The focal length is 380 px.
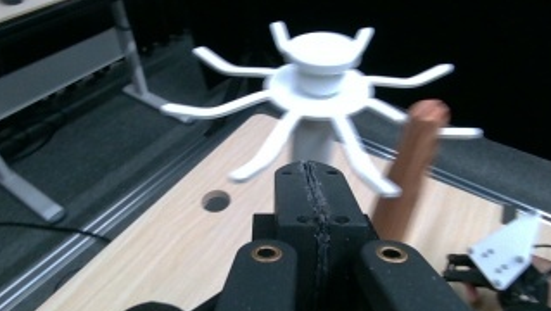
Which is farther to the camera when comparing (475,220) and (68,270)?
(68,270)

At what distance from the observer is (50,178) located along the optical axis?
160.1cm

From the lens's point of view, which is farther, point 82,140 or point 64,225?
point 82,140

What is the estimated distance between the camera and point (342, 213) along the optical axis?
8.5cm

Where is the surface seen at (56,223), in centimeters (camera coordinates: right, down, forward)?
(-84.4, 26.3, 142.1)

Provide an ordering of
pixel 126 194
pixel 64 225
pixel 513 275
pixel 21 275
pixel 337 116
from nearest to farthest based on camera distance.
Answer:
pixel 337 116
pixel 513 275
pixel 21 275
pixel 64 225
pixel 126 194

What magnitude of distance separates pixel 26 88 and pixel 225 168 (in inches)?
52.24

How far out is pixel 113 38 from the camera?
182.7 centimetres

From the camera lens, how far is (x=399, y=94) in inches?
65.15

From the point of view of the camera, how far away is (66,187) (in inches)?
61.72

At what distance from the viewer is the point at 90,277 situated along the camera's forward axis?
0.535 meters

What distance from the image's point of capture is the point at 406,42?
1.502m

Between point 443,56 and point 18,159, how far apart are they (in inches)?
73.81

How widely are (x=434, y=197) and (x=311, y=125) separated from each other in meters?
0.568

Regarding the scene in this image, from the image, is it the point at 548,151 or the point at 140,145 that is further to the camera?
the point at 140,145

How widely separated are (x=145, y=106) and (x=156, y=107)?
67 mm

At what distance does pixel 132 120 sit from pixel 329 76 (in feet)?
6.314

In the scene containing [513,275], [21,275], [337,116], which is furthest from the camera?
[21,275]

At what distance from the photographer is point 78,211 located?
147.1 cm

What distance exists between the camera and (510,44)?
1300 millimetres

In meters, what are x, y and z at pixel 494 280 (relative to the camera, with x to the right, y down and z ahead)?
(0.228, 0.131, 0.384)

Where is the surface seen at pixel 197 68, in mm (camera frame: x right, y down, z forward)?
(-471, -526, 2290)

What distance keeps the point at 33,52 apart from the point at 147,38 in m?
0.858
